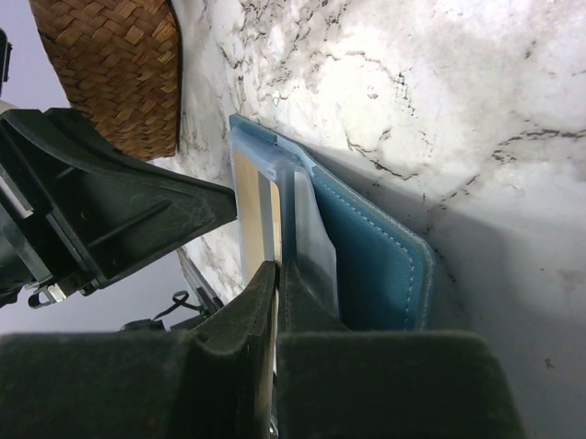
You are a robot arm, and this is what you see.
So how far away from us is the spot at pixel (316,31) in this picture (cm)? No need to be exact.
Approximately 11cm.
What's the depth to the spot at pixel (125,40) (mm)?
Approximately 231mm.
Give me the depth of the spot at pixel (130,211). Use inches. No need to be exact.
Approximately 8in.
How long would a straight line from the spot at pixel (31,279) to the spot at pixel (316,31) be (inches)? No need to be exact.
Approximately 8in.
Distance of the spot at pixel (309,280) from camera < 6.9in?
Yes.
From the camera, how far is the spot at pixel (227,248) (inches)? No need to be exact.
Approximately 13in.
